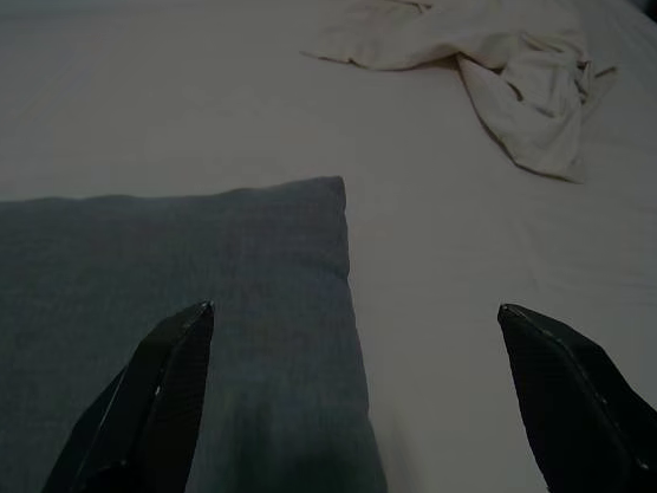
Find the depth of the surface at [288, 380].
a) 25.7cm
b) 11.1cm
c) 16.9cm
Answer: a
Calculate the distance from the surface at [338, 312] to the surface at [197, 248].
a) 18.9cm
b) 9.9cm
c) 36.1cm
Answer: b
distance camera the surface at [482, 268]
a) 70.5cm
b) 46.1cm
Answer: b
